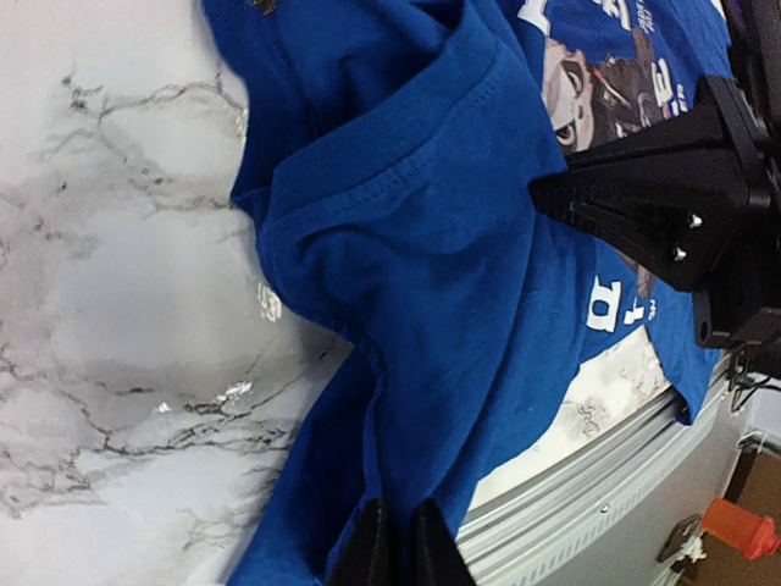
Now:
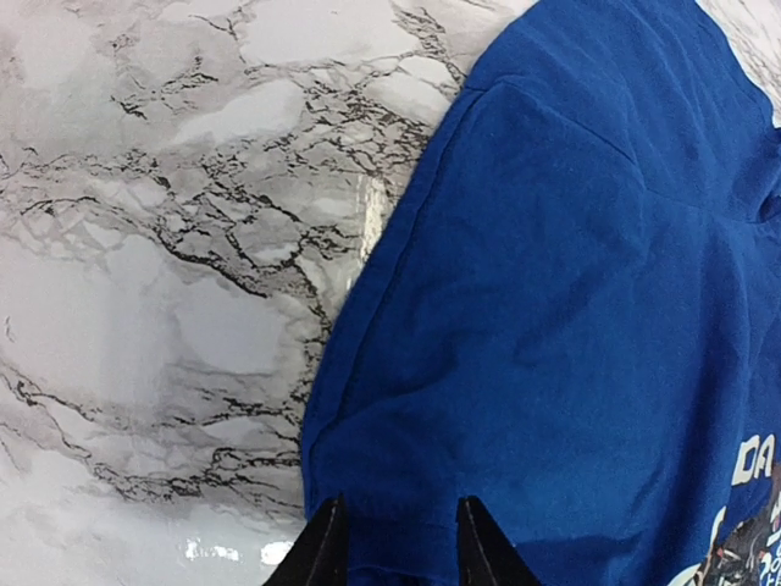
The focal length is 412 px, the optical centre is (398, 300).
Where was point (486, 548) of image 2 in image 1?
on the gripper
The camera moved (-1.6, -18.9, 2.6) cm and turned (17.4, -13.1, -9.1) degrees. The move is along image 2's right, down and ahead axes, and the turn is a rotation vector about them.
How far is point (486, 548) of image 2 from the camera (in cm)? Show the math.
In image 1: it moves with the camera, so can't triangulate
Depth by eye ~ 6.7 cm
